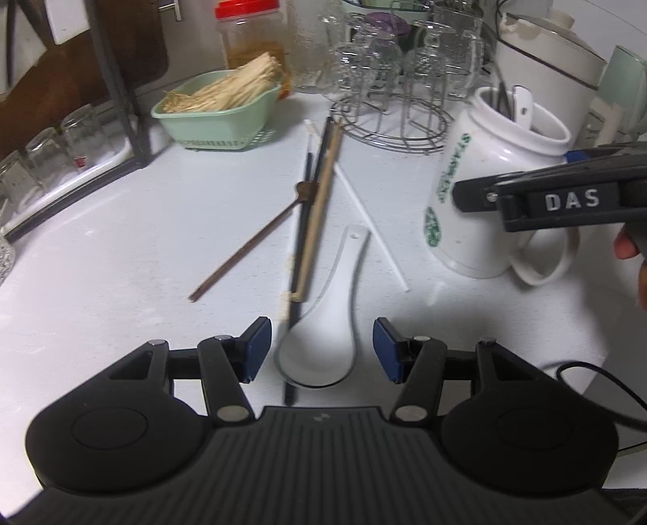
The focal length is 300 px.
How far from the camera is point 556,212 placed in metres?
0.097

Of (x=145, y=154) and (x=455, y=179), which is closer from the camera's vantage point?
(x=455, y=179)

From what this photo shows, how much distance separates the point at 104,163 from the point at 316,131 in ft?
0.867

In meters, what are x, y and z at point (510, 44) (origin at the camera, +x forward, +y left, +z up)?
(0.268, -0.250, 0.276)

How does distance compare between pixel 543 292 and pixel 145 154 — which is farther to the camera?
pixel 145 154

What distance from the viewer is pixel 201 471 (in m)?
0.040

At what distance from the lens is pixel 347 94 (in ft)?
1.117

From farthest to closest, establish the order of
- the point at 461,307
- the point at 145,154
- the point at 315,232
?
1. the point at 145,154
2. the point at 315,232
3. the point at 461,307

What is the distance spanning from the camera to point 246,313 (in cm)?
19.9

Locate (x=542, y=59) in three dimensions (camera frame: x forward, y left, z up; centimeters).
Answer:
(23.8, -27.1, 23.9)

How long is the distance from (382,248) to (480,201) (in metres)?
0.093

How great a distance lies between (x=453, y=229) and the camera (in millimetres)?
193

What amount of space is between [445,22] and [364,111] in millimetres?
203

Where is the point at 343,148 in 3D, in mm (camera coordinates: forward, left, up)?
(317, -24, 115)

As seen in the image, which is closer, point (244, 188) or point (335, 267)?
point (335, 267)

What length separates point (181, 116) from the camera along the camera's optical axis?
258 millimetres

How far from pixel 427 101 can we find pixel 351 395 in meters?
0.383

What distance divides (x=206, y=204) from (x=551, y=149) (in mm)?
273

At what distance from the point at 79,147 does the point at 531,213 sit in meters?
0.447

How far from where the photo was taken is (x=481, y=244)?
0.610ft

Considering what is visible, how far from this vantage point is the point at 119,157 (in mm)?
289

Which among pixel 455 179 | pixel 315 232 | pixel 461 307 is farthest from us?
pixel 315 232

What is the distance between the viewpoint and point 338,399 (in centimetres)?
16.3
